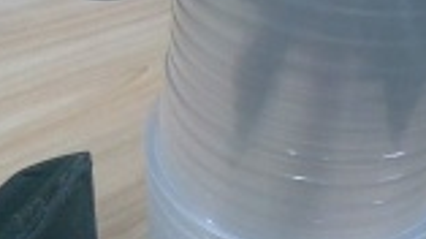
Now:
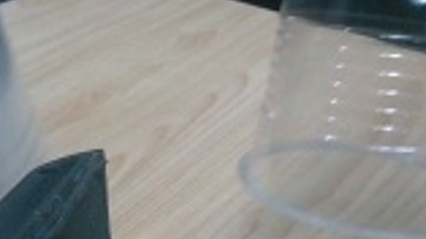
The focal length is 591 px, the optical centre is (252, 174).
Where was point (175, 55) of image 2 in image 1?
out of view
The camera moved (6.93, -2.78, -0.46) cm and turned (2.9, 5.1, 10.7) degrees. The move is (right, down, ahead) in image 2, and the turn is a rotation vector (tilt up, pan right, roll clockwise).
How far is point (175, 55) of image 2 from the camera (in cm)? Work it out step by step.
Same point in image 1: out of view, so can't triangulate
Depth by eye ≈ 43.5 cm
